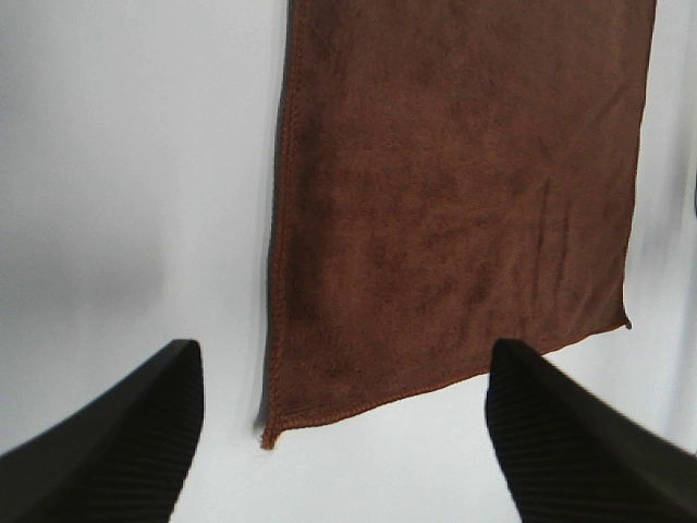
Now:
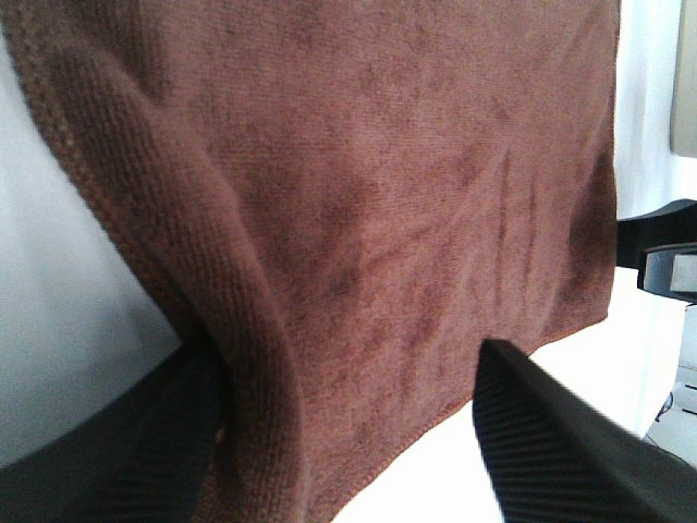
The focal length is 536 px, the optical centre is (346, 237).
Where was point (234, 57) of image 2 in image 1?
[386, 85]
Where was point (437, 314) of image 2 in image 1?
[488, 286]
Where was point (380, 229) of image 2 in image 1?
[455, 211]
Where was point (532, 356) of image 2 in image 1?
[559, 352]
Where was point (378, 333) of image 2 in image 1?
[447, 285]
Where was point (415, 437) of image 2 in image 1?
[466, 376]
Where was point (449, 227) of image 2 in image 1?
[501, 224]
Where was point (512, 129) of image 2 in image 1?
[552, 163]
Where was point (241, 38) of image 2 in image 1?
[391, 75]
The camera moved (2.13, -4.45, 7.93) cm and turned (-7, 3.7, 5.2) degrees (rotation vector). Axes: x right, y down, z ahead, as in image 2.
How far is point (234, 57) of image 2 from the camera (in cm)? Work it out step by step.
Same point in image 1: (386, 85)
Lens distortion: small
Without the rotation = (386, 85) rotated by (7, -3.7, -5.2) degrees = (335, 10)
Parallax in x = 335 - 234 = 101 px
Pixels from centre = 335 - 346 = -11 px
Depth = (focal length · move right - pixels from centre · move ahead) / parallax = (536 · 2.13 - (-11) · 7.93) / 101 = (1141.68 - (-87.23)) / 101 = 1228.91 / 101 = 12.2 cm
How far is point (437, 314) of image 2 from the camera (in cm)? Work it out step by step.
Same point in image 1: (488, 286)
Lens distortion: small
Without the rotation = (488, 286) rotated by (7, -3.7, -5.2) degrees = (452, 209)
Parallax in y = 209 - 314 = -105 px
Pixels from centre = 209 - 237 = -28 px
Depth = (focal length · move down - pixels from centre · move ahead) / parallax = (536 · (-4.45) - (-28) · 7.93) / (-105) = (-2385.2 - (-222.04)) / (-105) = -2163.16 / (-105) = 20.6 cm
